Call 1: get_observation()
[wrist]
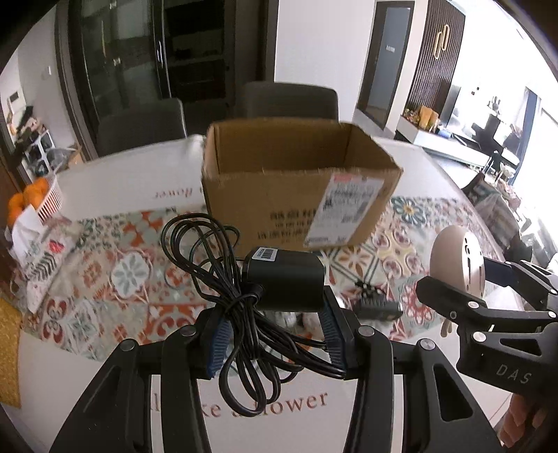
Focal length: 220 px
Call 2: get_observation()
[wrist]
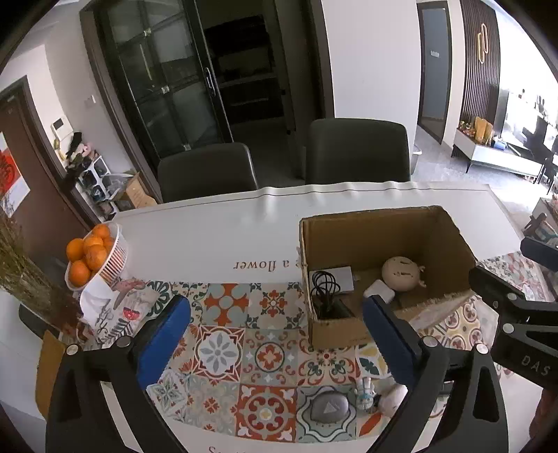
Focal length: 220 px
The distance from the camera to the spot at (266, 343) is 33.5 cm.
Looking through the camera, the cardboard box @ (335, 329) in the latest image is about 21.1 cm away.
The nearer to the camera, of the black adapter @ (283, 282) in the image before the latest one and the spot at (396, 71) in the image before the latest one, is the black adapter @ (283, 282) in the image before the latest one.
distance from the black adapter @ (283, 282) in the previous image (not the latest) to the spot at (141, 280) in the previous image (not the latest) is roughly 28.9 cm
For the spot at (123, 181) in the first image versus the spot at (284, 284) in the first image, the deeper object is the spot at (123, 181) in the first image.
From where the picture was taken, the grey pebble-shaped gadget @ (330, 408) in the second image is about 22.5 cm away.
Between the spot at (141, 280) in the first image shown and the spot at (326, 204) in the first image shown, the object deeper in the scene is the spot at (141, 280) in the first image shown.
